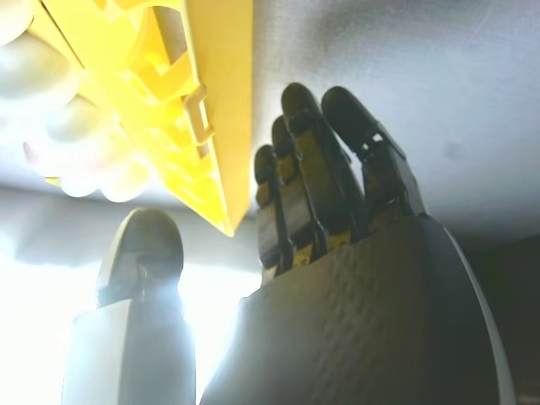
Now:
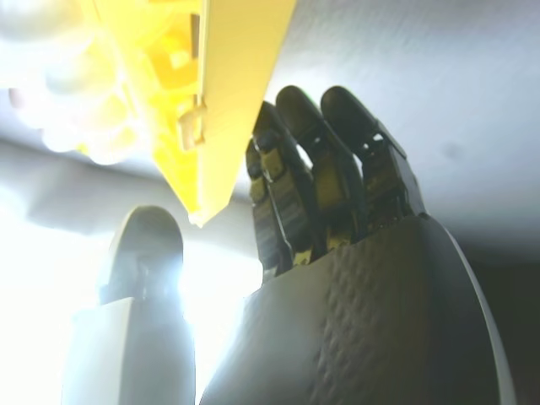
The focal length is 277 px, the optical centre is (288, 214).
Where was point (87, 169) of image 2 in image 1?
[73, 202]
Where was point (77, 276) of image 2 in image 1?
[70, 308]
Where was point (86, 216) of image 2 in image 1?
[74, 248]
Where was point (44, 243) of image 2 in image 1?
[35, 279]
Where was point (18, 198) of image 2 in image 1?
[6, 238]
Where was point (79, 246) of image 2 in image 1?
[70, 279]
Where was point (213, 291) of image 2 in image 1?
[207, 308]
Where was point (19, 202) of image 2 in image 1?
[8, 242]
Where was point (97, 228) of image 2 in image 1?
[86, 258]
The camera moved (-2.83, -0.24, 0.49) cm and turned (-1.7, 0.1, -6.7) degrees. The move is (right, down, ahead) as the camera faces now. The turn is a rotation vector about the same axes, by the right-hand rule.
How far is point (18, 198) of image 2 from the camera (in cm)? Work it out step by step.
In image 1: (6, 238)
Lens distortion: too large to triangulate
Depth by eye ≈ 44.3 cm
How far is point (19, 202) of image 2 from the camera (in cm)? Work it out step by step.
In image 1: (8, 242)
Lens distortion: too large to triangulate
Depth by eye ≈ 44.2 cm
